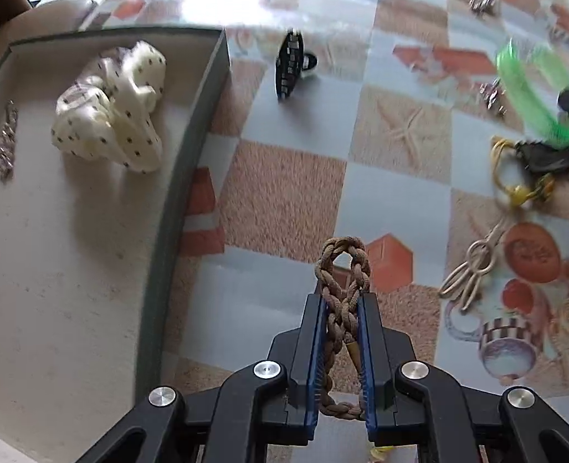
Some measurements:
Please report the distance between the lens and the grey tray near (x=206, y=98). [meters] Format: JSON -> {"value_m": 0.184}
how far apart the grey tray near (x=206, y=98) and the spot at (x=78, y=136)
[meters] Format: JSON -> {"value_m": 0.077}
What's the length of the vector from the cream dotted scrunchie near (x=109, y=109) to the black hair clip near (x=291, y=65)? [meters] Format: JSON -> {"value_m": 0.113}
